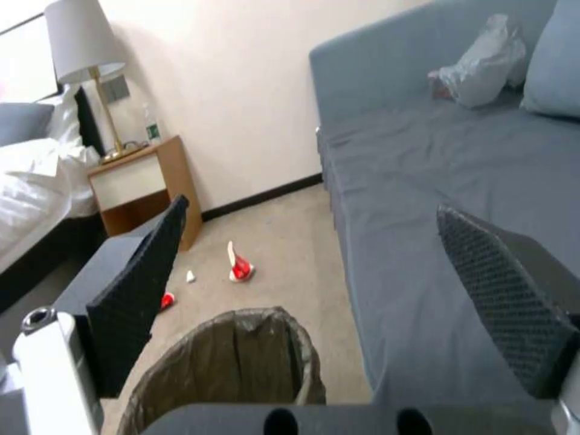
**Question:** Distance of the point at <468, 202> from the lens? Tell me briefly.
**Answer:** From the viewpoint of this photo, the point at <468, 202> is 457 mm away.

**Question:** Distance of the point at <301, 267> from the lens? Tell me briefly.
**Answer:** From the viewpoint of this photo, the point at <301, 267> is 1071 mm away.

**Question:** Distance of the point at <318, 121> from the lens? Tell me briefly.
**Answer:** From the viewpoint of this photo, the point at <318, 121> is 1625 mm away.

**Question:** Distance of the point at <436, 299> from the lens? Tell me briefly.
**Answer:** From the viewpoint of this photo, the point at <436, 299> is 315 mm away.

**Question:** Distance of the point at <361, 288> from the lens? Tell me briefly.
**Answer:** From the viewpoint of this photo, the point at <361, 288> is 384 mm away.

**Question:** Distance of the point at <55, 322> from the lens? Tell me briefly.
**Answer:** From the viewpoint of this photo, the point at <55, 322> is 68 mm away.

